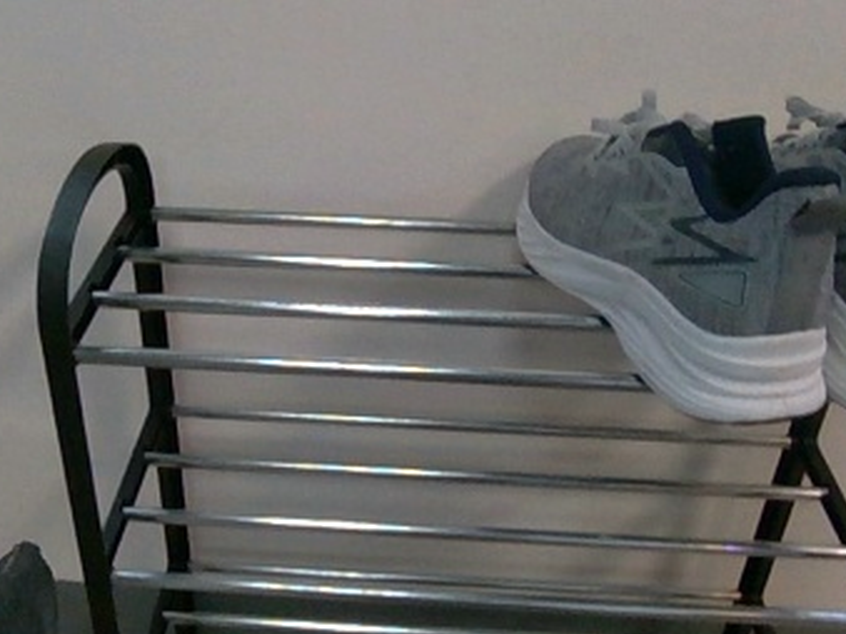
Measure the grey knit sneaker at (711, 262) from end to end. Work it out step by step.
Actual span ≈ 14.6 cm
Endpoints: (517, 239), (829, 277)
Span in pixels = √((829 - 517)² + (277 - 239)²) = 314 px
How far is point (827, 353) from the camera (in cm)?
41.3
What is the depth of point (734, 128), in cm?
41.3
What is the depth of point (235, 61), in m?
0.570
